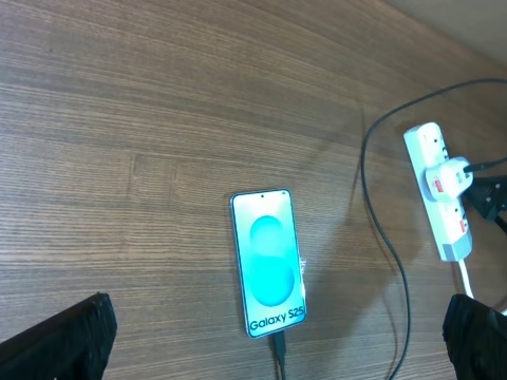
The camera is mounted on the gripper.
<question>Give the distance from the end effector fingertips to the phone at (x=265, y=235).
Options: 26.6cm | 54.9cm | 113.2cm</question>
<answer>26.6cm</answer>
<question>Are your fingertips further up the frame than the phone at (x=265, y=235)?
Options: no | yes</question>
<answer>no</answer>
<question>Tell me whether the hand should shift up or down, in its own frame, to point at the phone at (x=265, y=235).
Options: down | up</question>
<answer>down</answer>
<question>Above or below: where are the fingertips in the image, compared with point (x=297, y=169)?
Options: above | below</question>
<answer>below</answer>
